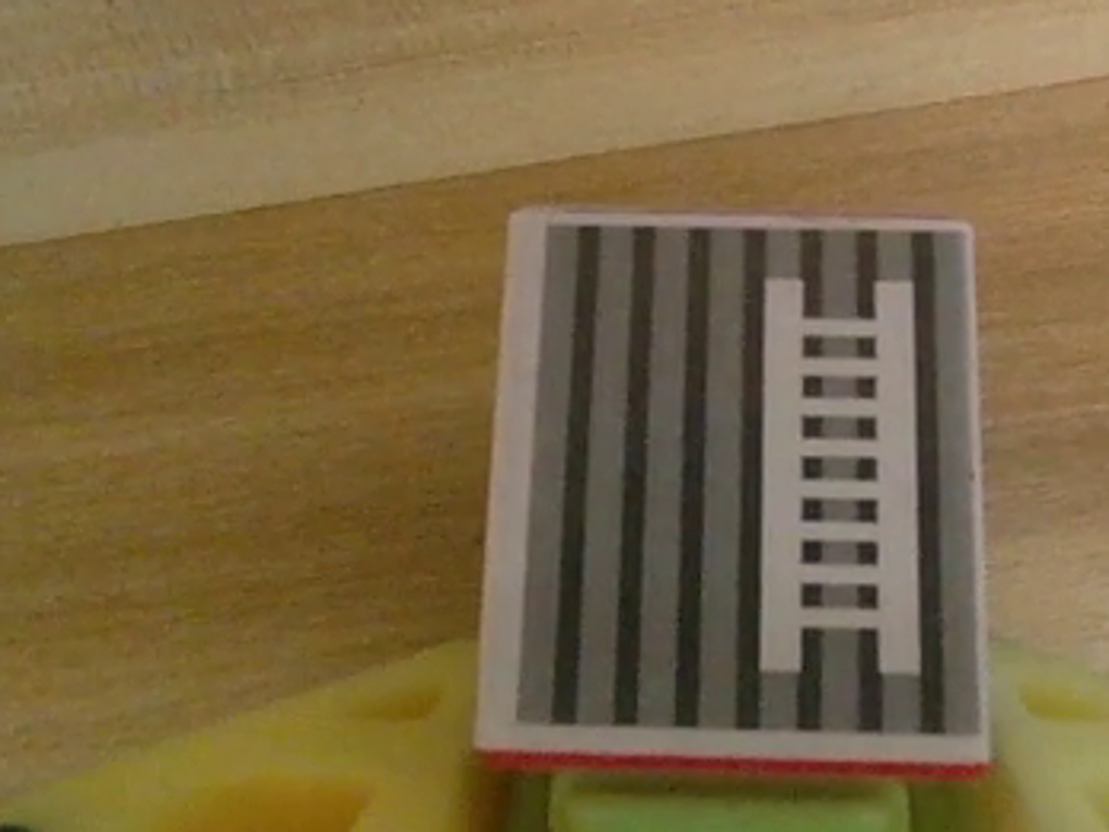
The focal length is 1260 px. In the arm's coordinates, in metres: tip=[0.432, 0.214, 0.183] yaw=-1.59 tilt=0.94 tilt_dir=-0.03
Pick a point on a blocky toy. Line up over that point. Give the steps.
Blocky toy: at (737, 476)
Spot straight below the gripper: (732, 699)
Gap right in the image ≈ 0.000 m
Gap up in the image ≈ 0.007 m
Image right, in the arm's axes = (cos(yaw), sin(yaw)) = (cos(-1.59), sin(-1.59)) = (-0.019, -1.000)
Image up, in the arm's axes = (-sin(yaw), cos(yaw)) = (1.000, -0.019)
Move = gap right × image right + gap up × image up = 0.000 × (-0.019, -1.000) + 0.007 × (1.000, -0.019) = (0.007, 0.000) m
Goal = tip + move = (0.432, 0.214) + (0.007, 0.000) = (0.439, 0.214) m
Length of the move = √(0.007² + 0.000²) = 0.007 m
Lined up to begin with (within 0.02 m)? 0.007 < 0.02, so yes
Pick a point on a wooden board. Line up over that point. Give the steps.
Wooden board: at (180, 444)
Spot straight below the gripper: (732, 699)
Gap right in the image ≈ -0.044 m
Gap up in the image ≈ 0.018 m
Image right, in the arm's axes = (cos(yaw), sin(yaw)) = (cos(-1.59), sin(-1.59)) = (-0.019, -1.000)
Image up, in the arm's axes = (-sin(yaw), cos(yaw)) = (1.000, -0.019)
Move = gap right × image right + gap up × image up = -0.044 × (-0.019, -1.000) + 0.018 × (1.000, -0.019) = (0.019, 0.044) m
Goal = tip + move = (0.432, 0.214) + (0.019, 0.044) = (0.451, 0.258) m
Length of the move = √(0.019² + 0.044²) = 0.048 m
Lined up to begin with (within 0.02 m)? 0.048 ≥ 0.02, so no
